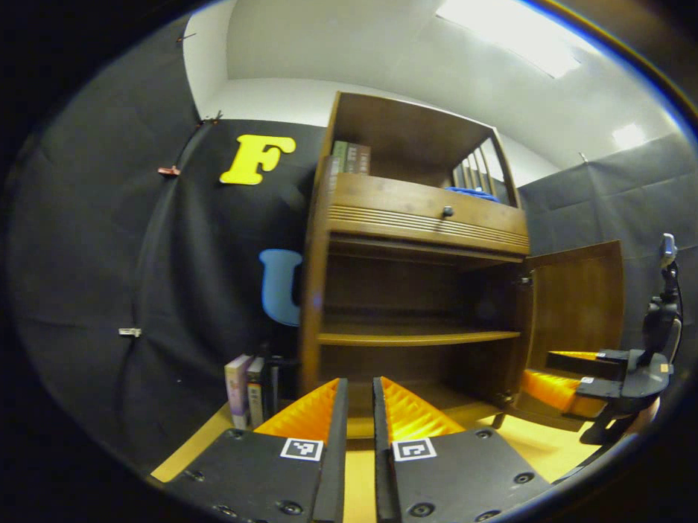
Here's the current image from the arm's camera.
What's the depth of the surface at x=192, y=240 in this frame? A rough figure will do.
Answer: Roughly 0.77 meters from the viewpoint.
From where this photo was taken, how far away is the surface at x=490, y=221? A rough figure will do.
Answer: It's about 0.50 meters away.
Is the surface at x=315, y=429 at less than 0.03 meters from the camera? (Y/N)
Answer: N
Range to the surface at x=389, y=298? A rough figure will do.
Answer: 0.78 meters or so.
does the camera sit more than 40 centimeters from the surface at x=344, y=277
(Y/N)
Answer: Y
